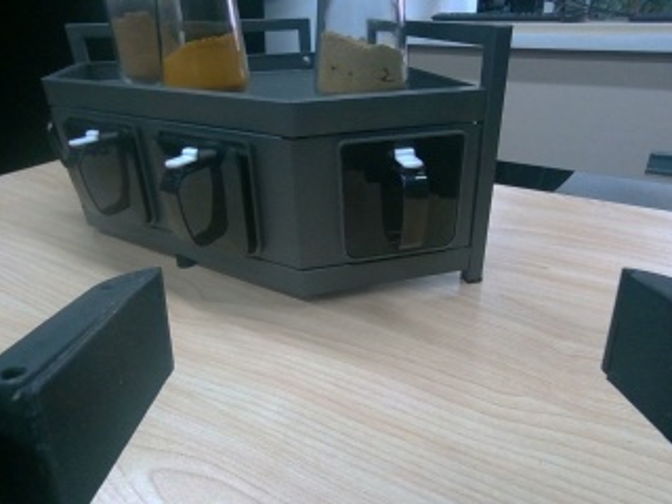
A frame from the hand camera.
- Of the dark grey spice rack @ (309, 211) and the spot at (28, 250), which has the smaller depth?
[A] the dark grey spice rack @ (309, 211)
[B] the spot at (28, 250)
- A
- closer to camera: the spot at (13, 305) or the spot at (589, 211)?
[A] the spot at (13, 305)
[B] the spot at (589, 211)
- A
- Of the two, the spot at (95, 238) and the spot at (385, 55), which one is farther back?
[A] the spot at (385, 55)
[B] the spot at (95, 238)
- B
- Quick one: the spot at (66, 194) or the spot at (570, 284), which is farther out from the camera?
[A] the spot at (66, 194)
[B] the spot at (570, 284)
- A
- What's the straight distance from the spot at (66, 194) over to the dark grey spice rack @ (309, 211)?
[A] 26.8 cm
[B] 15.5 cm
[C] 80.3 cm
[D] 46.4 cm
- D
